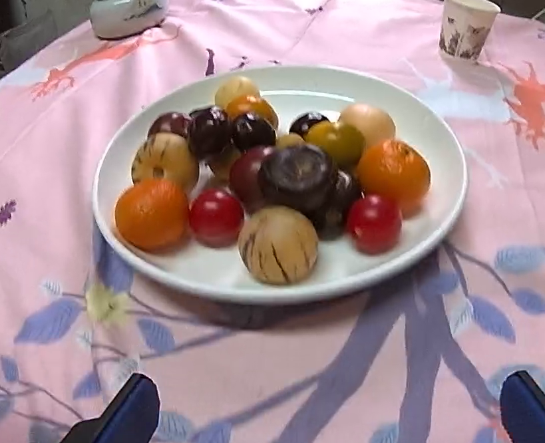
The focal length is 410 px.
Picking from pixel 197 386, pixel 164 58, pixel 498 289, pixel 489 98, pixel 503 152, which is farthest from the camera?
pixel 164 58

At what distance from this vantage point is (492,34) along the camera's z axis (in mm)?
517

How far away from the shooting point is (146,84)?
42.4 centimetres

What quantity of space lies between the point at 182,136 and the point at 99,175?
0.06 m

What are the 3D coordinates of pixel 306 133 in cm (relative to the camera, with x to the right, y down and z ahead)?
(2.4, -6.5, 29.5)

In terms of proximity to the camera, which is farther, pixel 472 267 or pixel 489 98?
pixel 489 98

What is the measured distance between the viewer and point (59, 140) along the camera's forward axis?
0.38 meters

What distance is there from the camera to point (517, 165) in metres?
0.29

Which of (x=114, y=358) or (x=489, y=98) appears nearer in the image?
(x=114, y=358)

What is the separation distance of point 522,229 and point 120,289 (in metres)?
0.27

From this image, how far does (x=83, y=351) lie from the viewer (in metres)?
0.21

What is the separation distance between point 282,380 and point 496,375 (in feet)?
0.36

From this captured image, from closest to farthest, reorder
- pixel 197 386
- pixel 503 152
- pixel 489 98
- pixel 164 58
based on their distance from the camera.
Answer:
1. pixel 197 386
2. pixel 503 152
3. pixel 489 98
4. pixel 164 58

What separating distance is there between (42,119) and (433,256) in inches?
17.14

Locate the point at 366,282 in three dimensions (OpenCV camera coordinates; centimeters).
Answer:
(4.4, 2.9, 18.9)

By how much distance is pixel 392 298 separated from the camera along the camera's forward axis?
8.62 inches

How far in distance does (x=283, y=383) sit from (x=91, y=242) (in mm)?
164

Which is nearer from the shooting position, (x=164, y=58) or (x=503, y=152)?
(x=503, y=152)

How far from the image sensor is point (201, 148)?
10.21 inches

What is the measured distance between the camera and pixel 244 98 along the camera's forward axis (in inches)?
12.09

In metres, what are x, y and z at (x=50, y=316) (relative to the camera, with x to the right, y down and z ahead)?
(-0.142, 0.055, 0.227)

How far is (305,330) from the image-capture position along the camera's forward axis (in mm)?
211

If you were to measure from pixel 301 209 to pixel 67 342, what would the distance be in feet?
0.52
